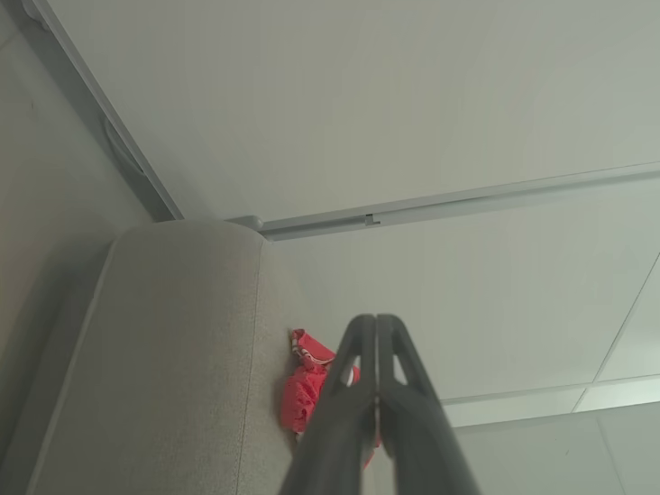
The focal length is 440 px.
The spot at x=138, y=137 — depth?
A: 856mm
B: 1321mm
A: 856mm
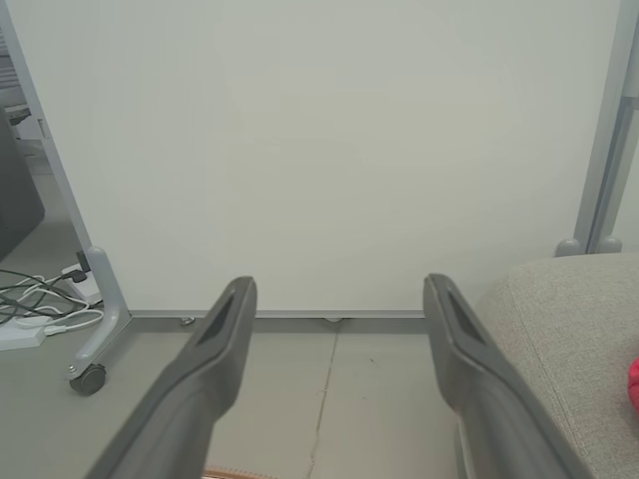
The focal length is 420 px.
The spot at x=438, y=205 — depth?
A: 2474mm
B: 1660mm
C: 1114mm
D: 747mm
D: 747mm
